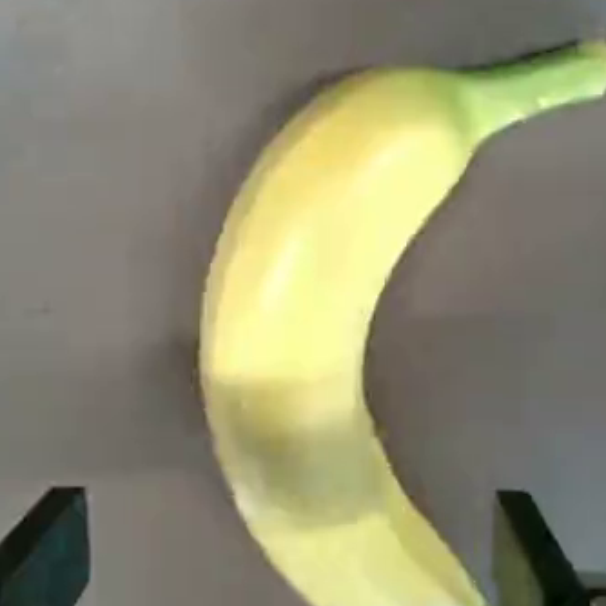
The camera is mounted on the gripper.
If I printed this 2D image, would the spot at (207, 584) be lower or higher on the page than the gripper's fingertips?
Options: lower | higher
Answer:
lower
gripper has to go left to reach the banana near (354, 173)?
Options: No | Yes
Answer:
No
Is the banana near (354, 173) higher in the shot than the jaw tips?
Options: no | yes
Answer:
yes
